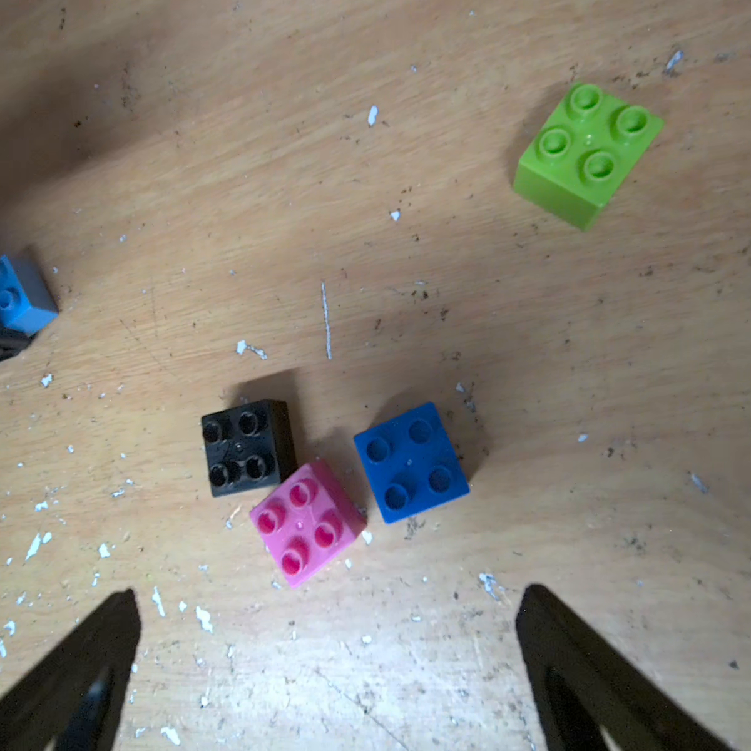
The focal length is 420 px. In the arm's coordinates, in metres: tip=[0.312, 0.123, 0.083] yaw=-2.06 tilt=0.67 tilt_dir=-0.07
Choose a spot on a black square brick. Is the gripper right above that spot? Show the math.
Black square brick: at (247, 449)
Going straight down, the gripper lands at: (376, 538)
Offset right in the image ≈ -0.048 m
Offset up in the image ≈ 0.032 m
Image right, in the arm's axes = (cos(yaw), sin(yaw)) = (cos(-2.06), sin(-2.06)) = (-0.470, -0.883)
Image up, in the arm's axes = (-sin(yaw), cos(yaw)) = (0.883, -0.470)
Move = offset right × image right + offset up × image up = -0.048 × (-0.470, -0.883) + 0.032 × (0.883, -0.470) = (0.051, 0.027) m
New position = tip + move = (0.312, 0.123) + (0.051, 0.027) = (0.363, 0.150) m
Distance to move = √(0.051² + 0.027²) = 0.058 m
Lined up (within 0.02 m)? 0.058 ≥ 0.02, so no
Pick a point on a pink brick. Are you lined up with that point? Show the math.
Pink brick: at (305, 524)
Going straight down, the gripper lands at: (376, 538)
Offset right in the image ≈ -0.023 m
Offset up in the image ≈ 0.007 m
Image right, in the arm's axes = (cos(yaw), sin(yaw)) = (cos(-2.06), sin(-2.06)) = (-0.470, -0.883)
Image up, in the arm's axes = (-sin(yaw), cos(yaw)) = (0.883, -0.470)
Move = offset right × image right + offset up × image up = -0.023 × (-0.470, -0.883) + 0.007 × (0.883, -0.470) = (0.017, 0.017) m
New position = tip + move = (0.312, 0.123) + (0.017, 0.017) = (0.329, 0.140) m
Distance to move = √(0.017² + 0.017²) = 0.024 m
Lined up (within 0.02 m)? 0.024 ≥ 0.02, so no
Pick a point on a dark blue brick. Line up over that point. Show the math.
Dark blue brick: at (411, 463)
Going straight down, the gripper lands at: (376, 538)
Offset right in the image ≈ 0.016 m
Offset up in the image ≈ 0.029 m
Image right, in the arm's axes = (cos(yaw), sin(yaw)) = (cos(-2.06), sin(-2.06)) = (-0.470, -0.883)
Image up, in the arm's axes = (-sin(yaw), cos(yaw)) = (0.883, -0.470)
Move = offset right × image right + offset up × image up = 0.016 × (-0.470, -0.883) + 0.029 × (0.883, -0.470) = (0.018, -0.028) m
New position = tip + move = (0.312, 0.123) + (0.018, -0.028) = (0.330, 0.095) m
Distance to move = √(0.018² + (-0.028)²) = 0.033 m
Lined up already (within 0.02 m)? 0.033 ≥ 0.02, so no
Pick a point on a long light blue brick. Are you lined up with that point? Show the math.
Long light blue brick: at (15, 295)
Going straight down, the gripper lands at: (376, 538)
Offset right in the image ≈ -0.181 m
Offset up in the image ≈ 0.101 m
Image right, in the arm's axes = (cos(yaw), sin(yaw)) = (cos(-2.06), sin(-2.06)) = (-0.470, -0.883)
Image up, in the arm's axes = (-sin(yaw), cos(yaw)) = (0.883, -0.470)
Move = offset right × image right + offset up × image up = -0.181 × (-0.470, -0.883) + 0.101 × (0.883, -0.470) = (0.174, 0.112) m
New position = tip + move = (0.312, 0.123) + (0.174, 0.112) = (0.486, 0.235) m
Distance to move = √(0.174² + 0.112²) = 0.207 m
Lined up (within 0.02 m)? 0.207 ≥ 0.02, so no
